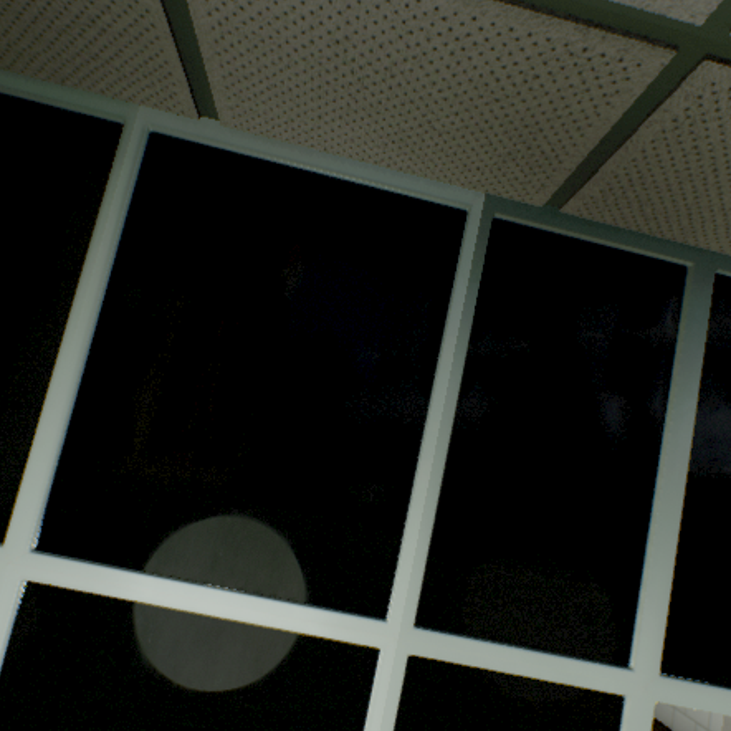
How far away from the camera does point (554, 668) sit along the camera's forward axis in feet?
4.43

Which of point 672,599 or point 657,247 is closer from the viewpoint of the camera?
point 672,599

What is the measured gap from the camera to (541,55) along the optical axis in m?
1.11

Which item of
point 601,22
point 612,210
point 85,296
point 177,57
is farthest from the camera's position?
point 612,210

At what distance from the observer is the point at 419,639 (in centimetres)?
133

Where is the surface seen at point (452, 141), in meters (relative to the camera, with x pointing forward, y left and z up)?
(1.41, -0.22, 0.56)

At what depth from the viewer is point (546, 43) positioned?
1078mm

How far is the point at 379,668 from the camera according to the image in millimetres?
1311

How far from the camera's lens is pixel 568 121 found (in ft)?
4.13

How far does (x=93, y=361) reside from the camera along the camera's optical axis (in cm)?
142

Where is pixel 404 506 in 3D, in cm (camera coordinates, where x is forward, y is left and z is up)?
(143, -11, -40)

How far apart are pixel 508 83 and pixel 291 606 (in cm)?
132

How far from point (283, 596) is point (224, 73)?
1318 mm

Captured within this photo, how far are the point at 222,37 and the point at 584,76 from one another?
0.78 m

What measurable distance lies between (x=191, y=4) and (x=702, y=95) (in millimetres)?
1051

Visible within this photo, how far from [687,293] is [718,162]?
44 centimetres

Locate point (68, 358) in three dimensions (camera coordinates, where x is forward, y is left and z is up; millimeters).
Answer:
(1391, 780, 9)

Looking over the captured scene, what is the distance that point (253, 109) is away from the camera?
146 cm

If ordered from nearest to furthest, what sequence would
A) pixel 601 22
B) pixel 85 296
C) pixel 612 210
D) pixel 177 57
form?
1. pixel 601 22
2. pixel 177 57
3. pixel 85 296
4. pixel 612 210

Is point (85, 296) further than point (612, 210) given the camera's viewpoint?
No

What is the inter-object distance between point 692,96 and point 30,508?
5.78ft

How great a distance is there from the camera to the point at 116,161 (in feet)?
4.95
